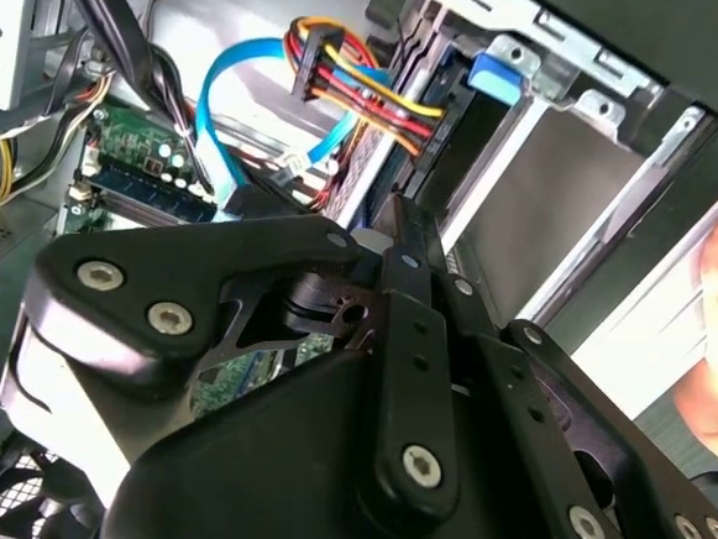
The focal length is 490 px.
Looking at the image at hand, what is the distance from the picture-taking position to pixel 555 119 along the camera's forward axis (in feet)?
0.893

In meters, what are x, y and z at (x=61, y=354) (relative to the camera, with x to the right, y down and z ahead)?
(-0.041, 0.012, 0.068)

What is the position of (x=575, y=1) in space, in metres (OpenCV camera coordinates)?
(0.059, -0.073, 0.130)

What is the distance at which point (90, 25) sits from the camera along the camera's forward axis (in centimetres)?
19.6

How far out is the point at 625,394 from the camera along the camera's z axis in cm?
45.0

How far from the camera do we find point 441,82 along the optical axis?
0.169 metres

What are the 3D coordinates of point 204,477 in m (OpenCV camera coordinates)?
(-0.018, 0.025, 0.058)

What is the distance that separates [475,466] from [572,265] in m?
0.122

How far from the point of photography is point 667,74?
13.9cm

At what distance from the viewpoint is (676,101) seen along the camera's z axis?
14.7 centimetres

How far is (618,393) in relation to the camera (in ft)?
1.473

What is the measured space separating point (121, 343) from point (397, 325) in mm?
46

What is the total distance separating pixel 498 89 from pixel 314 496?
0.133 meters

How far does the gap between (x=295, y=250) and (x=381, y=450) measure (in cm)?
5.0

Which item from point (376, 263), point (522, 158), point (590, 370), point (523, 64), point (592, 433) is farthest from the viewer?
point (590, 370)

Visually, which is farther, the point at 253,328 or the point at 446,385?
the point at 253,328

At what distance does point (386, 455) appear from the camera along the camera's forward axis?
0.206 ft

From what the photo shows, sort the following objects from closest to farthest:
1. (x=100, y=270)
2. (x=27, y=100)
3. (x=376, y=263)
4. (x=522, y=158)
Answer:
(x=100, y=270) < (x=376, y=263) < (x=27, y=100) < (x=522, y=158)

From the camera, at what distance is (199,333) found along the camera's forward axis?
0.236ft

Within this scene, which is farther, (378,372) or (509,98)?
(509,98)

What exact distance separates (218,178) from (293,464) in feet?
0.261

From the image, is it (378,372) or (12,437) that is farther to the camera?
(12,437)

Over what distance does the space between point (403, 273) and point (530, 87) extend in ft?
0.288
